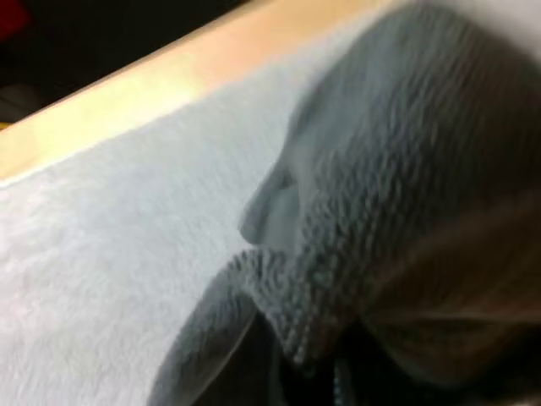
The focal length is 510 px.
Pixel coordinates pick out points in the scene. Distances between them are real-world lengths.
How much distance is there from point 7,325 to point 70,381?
7.9cm

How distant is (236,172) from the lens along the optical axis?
0.35 meters

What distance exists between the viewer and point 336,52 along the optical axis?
1.136 feet

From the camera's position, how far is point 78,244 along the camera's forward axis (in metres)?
0.39

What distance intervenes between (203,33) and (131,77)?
0.07 metres

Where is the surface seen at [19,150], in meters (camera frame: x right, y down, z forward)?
(-0.222, -0.052, 0.447)

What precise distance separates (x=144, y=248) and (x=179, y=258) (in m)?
0.03

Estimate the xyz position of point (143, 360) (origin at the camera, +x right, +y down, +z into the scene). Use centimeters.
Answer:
(-8.5, 9.6, 33.2)

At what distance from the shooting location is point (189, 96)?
0.39 m

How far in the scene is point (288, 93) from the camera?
1.147ft

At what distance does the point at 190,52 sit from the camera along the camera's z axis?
40.2 centimetres

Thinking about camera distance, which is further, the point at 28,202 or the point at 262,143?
the point at 28,202

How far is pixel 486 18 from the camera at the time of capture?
310 millimetres

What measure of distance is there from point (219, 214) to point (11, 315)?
18.2 cm

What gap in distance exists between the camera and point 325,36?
352 mm

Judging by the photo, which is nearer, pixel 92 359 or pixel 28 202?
pixel 92 359

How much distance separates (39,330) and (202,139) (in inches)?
7.11

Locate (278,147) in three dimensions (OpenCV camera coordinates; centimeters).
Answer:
(0.1, -4.2, 34.2)

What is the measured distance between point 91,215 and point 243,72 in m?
0.16

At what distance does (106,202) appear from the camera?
0.39 meters
